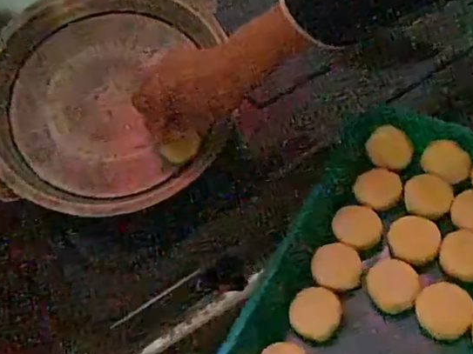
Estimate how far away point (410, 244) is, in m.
0.448
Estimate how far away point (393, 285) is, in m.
0.433
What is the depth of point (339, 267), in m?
0.446
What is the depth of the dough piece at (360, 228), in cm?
47.5
